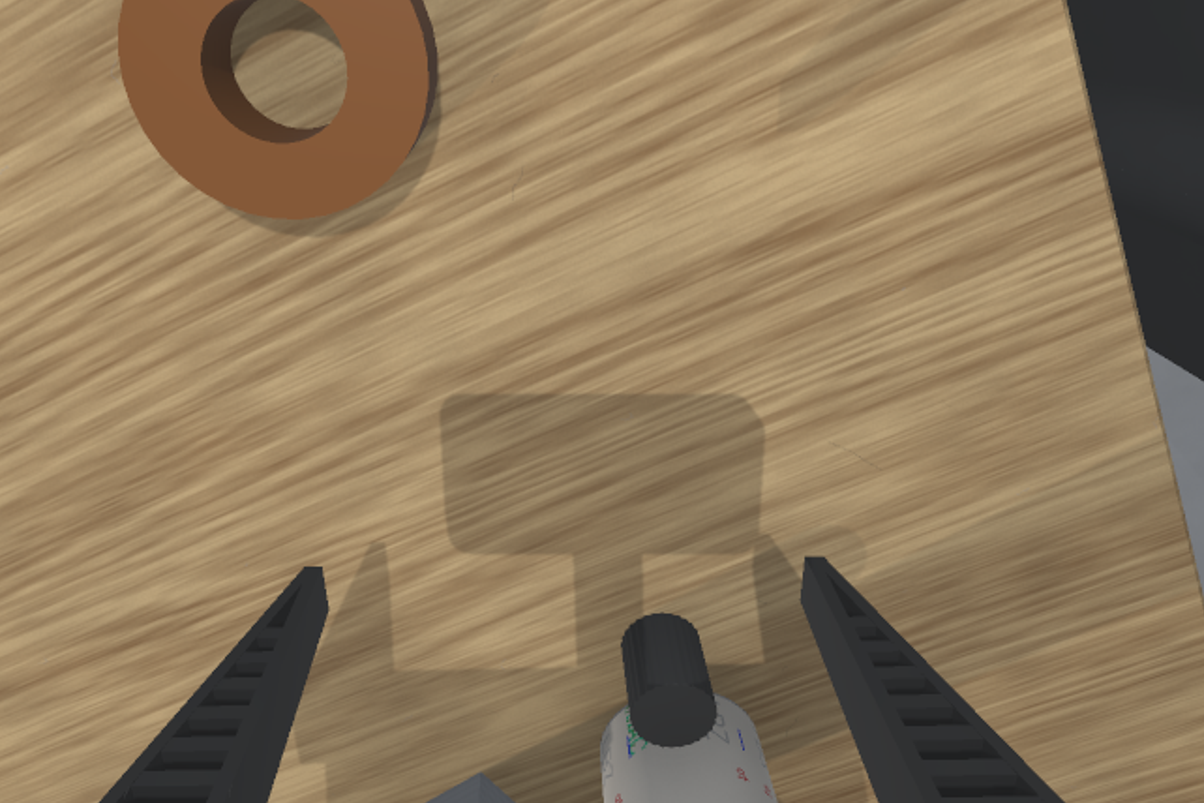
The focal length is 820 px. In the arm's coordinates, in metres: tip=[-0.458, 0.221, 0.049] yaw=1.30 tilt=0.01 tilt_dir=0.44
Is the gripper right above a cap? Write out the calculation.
Cap: at (666, 681)
Spot straight below the gripper: (555, 426)
Gap right in the image ≈ 0.029 m
Gap up in the image ≈ -0.069 m
Image right, in the arm's axes = (cos(yaw), sin(yaw)) = (cos(1.30), sin(1.30)) = (0.267, 0.964)
Image up, in the arm's axes = (-sin(yaw), cos(yaw)) = (-0.964, 0.267)
Move = gap right * image right + gap up * image up = 0.029 * (0.267, 0.964) + (-0.069) * (-0.964, 0.267) = (0.074, 0.010) m
New position = tip + move = (-0.458, 0.221) + (0.074, 0.010) = (-0.384, 0.231) m
Distance to move = sqrt(0.074^2 + 0.010^2) = 0.075 m
Lined up (within 0.02 m)? 0.075 >= 0.02, so no
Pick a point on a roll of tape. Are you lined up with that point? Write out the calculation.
Roll of tape: at (203, 89)
Spot straight below the gripper: (555, 426)
Gap right in the image ≈ -0.076 m
Gap up in the image ≈ 0.098 m
Image right, in the arm's axes = (cos(yaw), sin(yaw)) = (cos(1.30), sin(1.30)) = (0.267, 0.964)
Image up, in the arm's axes = (-sin(yaw), cos(yaw)) = (-0.964, 0.267)
Move = gap right * image right + gap up * image up = -0.076 * (0.267, 0.964) + 0.098 * (-0.964, 0.267) = (-0.115, -0.047) m
New position = tip + move = (-0.458, 0.221) + (-0.115, -0.047) = (-0.573, 0.174) m
Distance to move = sqrt((-0.115)^2 + (-0.047)^2) = 0.124 m
Lined up (within 0.02 m)? 0.124 >= 0.02, so no
